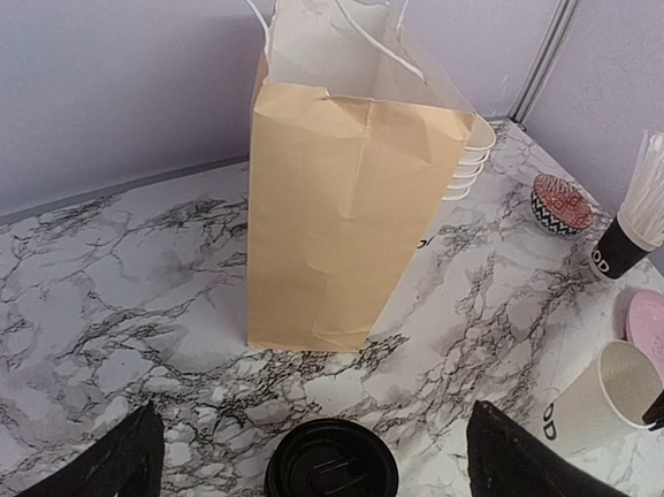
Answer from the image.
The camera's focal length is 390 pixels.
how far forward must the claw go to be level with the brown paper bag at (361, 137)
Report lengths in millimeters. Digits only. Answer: 127
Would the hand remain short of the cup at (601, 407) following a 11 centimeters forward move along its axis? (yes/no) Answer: no
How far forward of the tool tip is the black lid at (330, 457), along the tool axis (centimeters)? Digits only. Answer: 9.8
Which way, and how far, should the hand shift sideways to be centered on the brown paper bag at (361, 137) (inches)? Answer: right by 0.9
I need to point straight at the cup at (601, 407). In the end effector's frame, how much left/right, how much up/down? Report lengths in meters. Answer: right by 0.227, then down by 0.134
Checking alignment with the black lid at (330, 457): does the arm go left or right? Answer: right
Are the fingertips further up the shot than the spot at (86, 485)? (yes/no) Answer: yes
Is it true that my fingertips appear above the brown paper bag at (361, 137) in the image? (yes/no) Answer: no
